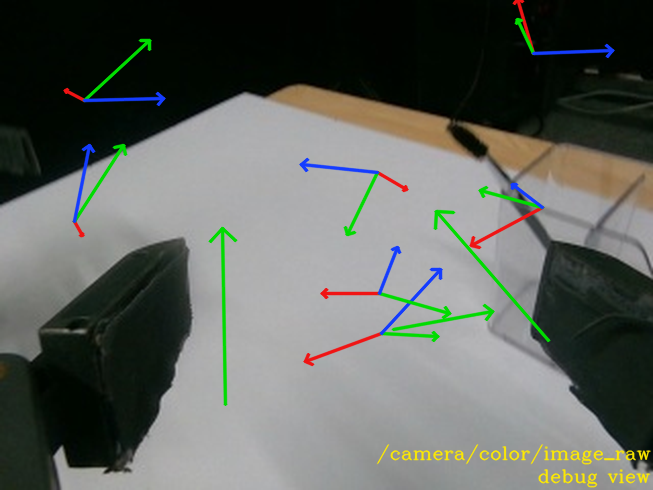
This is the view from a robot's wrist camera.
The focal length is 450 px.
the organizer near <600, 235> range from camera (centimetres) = 19
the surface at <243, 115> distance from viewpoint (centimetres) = 61
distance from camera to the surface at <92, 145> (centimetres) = 101
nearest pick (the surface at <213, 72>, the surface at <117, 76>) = surface at <117, 76>
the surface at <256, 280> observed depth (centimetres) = 35
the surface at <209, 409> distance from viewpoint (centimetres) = 26
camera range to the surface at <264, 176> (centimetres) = 47
